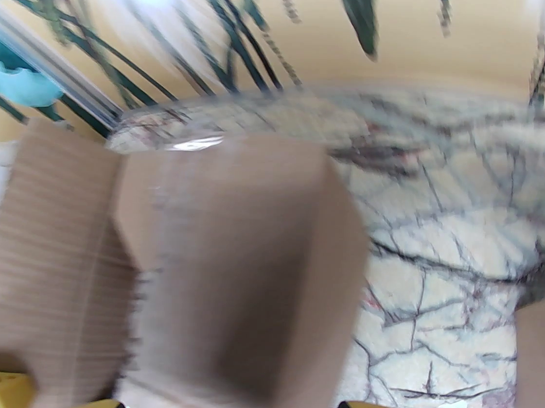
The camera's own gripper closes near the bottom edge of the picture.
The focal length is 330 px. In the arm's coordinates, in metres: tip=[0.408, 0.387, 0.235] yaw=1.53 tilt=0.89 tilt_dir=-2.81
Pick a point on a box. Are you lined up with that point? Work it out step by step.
Box: at (246, 229)
Going straight down, the gripper lands at: (265, 381)
Gap right in the image ≈ -0.004 m
Gap up in the image ≈ 0.057 m
Image right, in the arm's axes = (cos(yaw), sin(yaw)) = (cos(1.53), sin(1.53)) = (0.041, 0.999)
Image up, in the arm's axes = (-sin(yaw), cos(yaw)) = (-0.999, 0.041)
Move = gap right × image right + gap up × image up = -0.004 × (0.041, 0.999) + 0.057 × (-0.999, 0.041) = (-0.057, -0.002) m
Target = tip + move = (0.408, 0.387) + (-0.057, -0.002) = (0.351, 0.385) m
Distance to move = √((-0.057)² + (-0.002)²) = 0.057 m
Lined up (within 0.02 m)? 0.057 ≥ 0.02, so no
